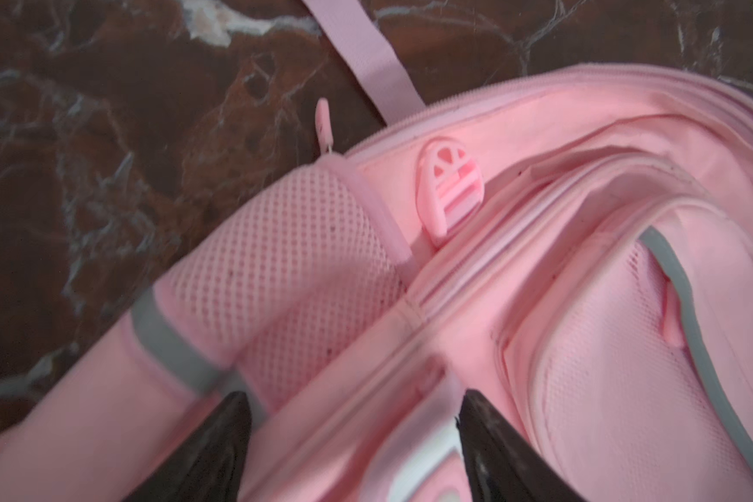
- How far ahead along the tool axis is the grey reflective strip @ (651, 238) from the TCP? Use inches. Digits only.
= 2.0
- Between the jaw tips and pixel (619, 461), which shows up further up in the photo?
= the jaw tips
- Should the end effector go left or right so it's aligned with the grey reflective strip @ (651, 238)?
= right
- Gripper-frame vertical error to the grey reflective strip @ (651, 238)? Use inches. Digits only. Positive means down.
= -1.3
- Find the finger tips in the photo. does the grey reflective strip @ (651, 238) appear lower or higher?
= higher
